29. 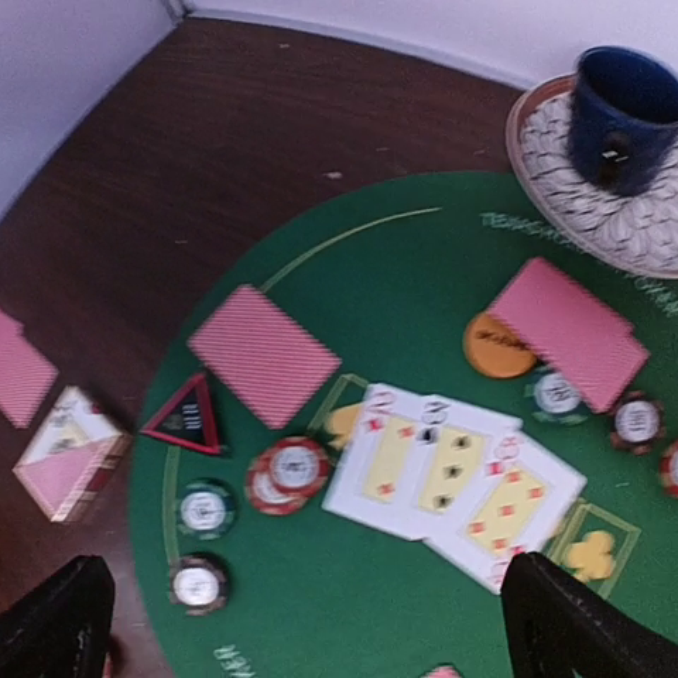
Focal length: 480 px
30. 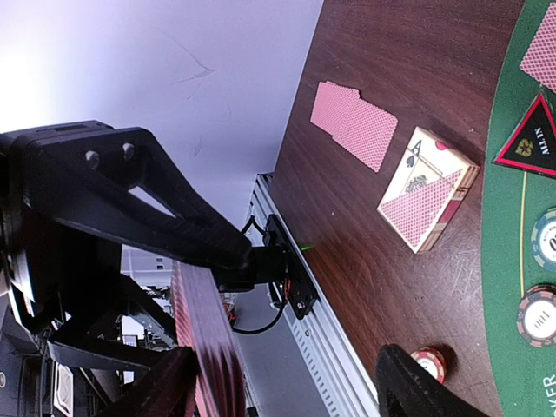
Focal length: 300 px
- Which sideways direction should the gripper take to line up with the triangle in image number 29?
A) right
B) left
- B
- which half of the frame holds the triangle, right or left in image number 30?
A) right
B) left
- A
